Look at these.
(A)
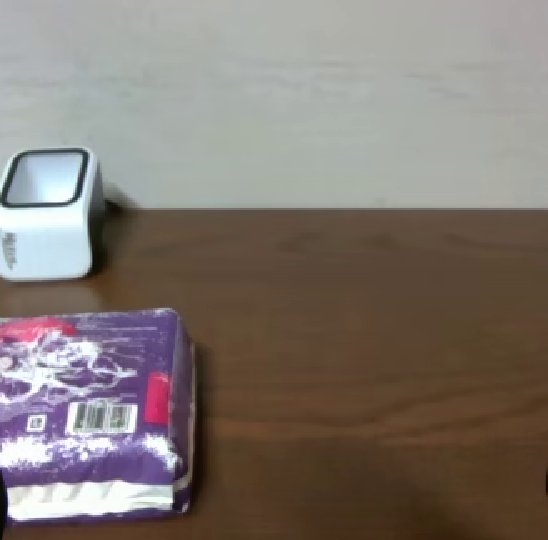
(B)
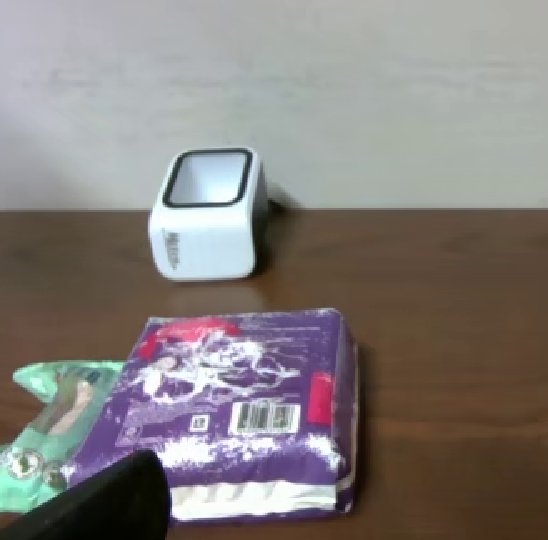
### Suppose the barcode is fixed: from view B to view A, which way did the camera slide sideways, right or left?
Right.

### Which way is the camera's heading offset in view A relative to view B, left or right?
Right.

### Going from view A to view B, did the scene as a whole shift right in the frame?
Yes.

